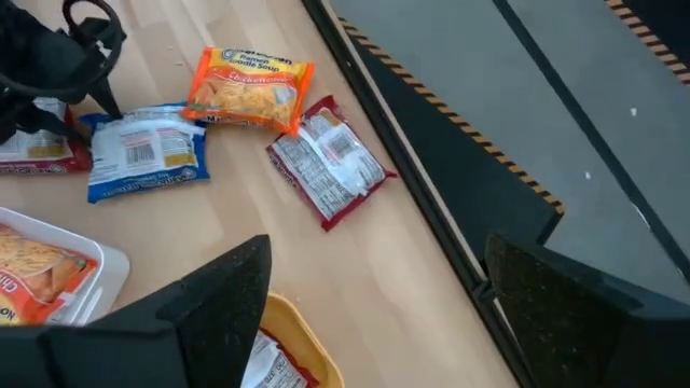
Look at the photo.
Q: Would lining up on the yellow bin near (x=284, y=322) mean heading right? Yes or no?
A: No.
Q: How far does the hand have to reach forward to get level with the blue packet near (x=147, y=144)? Use a full sentence.
A: The forward offset of the blue packet near (x=147, y=144) from the gripper's fingertips along the gripper's axis is 307 millimeters.
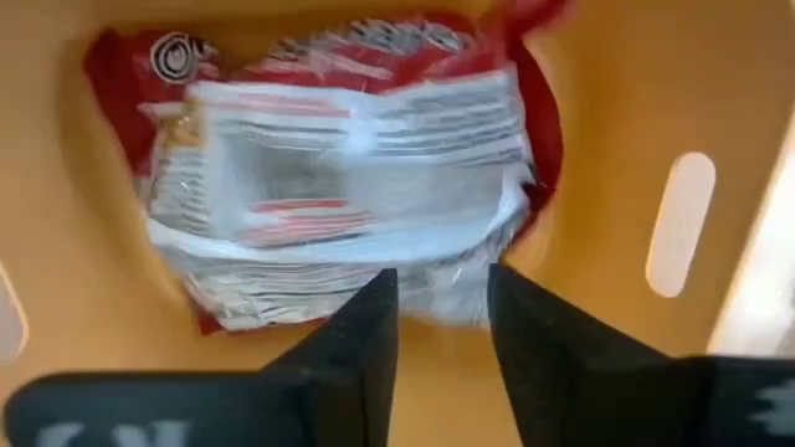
Q: Would lining up on the orange bin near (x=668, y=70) mean heading right? Yes or no?
A: Yes.
Q: How far does the hand have to reach forward to get level with the orange bin? Use a full sentence.
A: The forward offset of the orange bin from the gripper's fingertips along the gripper's axis is 24 millimeters.
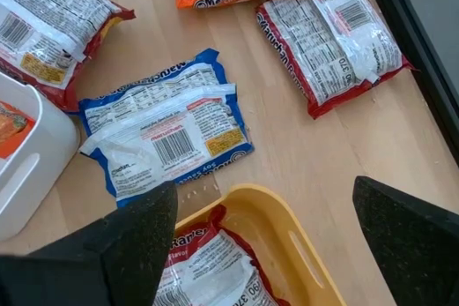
Q: How far does the hand have to reach forward to get level with the yellow bin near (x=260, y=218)? Use a full sentence.
A: The forward offset of the yellow bin from the gripper's fingertips along the gripper's axis is 121 millimeters.
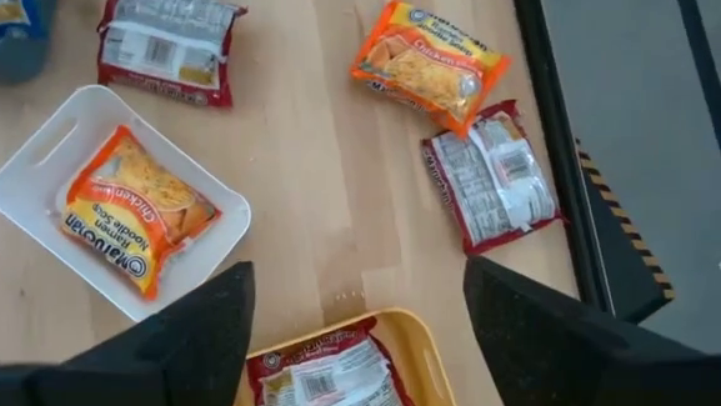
Q: How far does the hand have to reach forward to get level with the red-and-silver packet near (x=164, y=28)? Use a full sentence.
A: The forward offset of the red-and-silver packet near (x=164, y=28) from the gripper's fingertips along the gripper's axis is 354 millimeters.
